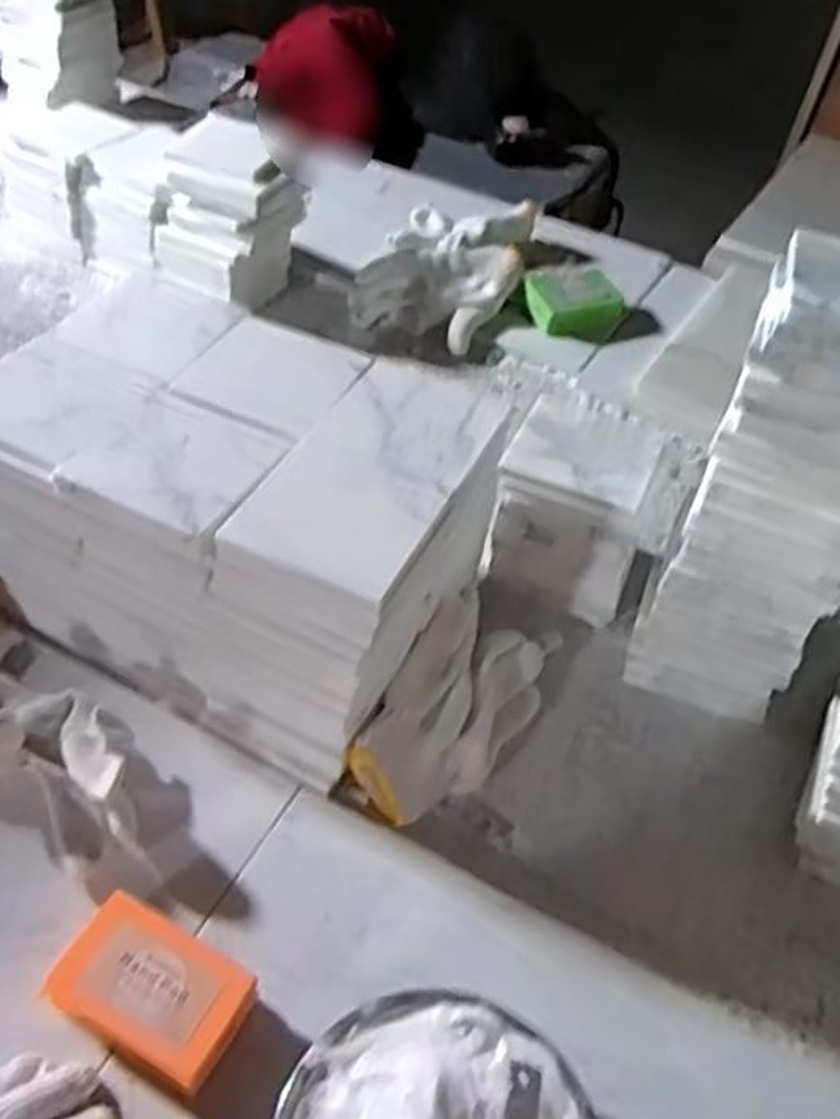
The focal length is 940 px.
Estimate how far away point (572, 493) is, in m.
0.668
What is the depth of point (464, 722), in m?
0.624
